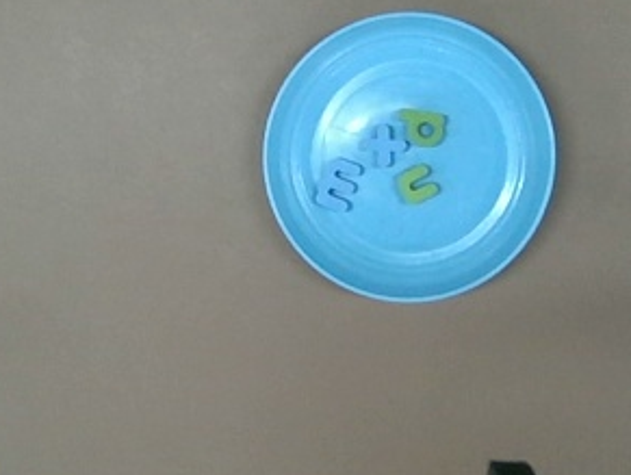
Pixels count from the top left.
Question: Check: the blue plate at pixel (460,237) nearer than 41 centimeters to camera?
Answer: nope

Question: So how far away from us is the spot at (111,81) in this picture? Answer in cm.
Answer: 62.7

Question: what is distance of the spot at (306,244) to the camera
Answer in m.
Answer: 0.601

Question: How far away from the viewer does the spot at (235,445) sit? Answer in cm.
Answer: 65.2

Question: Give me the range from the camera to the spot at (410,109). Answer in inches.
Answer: 23.2

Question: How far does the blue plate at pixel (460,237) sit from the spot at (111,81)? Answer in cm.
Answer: 28.4

